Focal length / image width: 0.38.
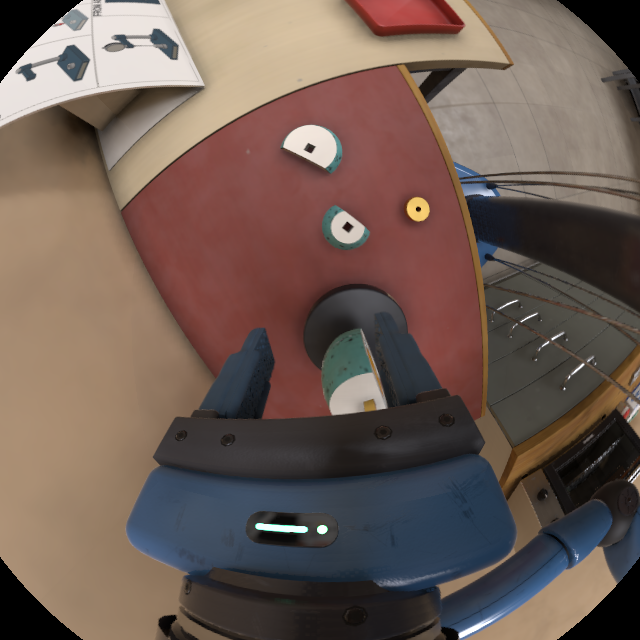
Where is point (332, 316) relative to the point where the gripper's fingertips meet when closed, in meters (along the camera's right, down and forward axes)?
(0.014, -0.017, 0.132)

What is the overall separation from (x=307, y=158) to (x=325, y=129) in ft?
0.13

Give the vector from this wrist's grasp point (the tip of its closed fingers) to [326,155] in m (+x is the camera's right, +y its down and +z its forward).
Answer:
(0.006, -0.185, 0.059)

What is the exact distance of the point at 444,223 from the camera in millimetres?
252

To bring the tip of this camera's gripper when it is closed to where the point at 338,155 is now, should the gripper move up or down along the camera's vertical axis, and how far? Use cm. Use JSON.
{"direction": "up", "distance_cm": 19.0}

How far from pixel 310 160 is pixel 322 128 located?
4.0 centimetres

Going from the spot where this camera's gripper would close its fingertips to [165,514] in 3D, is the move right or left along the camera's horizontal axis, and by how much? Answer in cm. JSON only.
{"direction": "left", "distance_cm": 3.8}

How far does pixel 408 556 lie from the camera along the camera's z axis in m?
0.03

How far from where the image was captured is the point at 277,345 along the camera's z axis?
0.33m

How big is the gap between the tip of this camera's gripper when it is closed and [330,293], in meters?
0.14

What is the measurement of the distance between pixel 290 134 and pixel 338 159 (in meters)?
0.06

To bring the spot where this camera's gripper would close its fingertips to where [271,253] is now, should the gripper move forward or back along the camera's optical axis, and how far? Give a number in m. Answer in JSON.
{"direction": "forward", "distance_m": 0.124}

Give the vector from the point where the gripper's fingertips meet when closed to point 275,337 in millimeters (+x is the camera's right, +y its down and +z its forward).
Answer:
(-63, 12, 174)

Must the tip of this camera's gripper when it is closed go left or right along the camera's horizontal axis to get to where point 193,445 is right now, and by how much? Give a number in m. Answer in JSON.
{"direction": "left", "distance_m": 0.039}

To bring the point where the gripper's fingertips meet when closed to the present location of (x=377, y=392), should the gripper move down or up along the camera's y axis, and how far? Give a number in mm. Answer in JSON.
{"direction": "down", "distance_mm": 49}

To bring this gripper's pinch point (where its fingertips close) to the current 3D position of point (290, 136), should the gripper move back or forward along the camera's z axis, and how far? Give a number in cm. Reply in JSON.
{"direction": "forward", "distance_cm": 4.9}

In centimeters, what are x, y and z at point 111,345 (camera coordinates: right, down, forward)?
(-23.8, 2.9, 20.0)

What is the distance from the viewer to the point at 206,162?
0.23 meters

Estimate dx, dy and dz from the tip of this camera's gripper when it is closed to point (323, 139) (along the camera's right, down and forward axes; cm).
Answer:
(0.3, -20.3, 5.0)

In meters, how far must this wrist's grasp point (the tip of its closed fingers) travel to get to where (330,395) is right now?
0.07
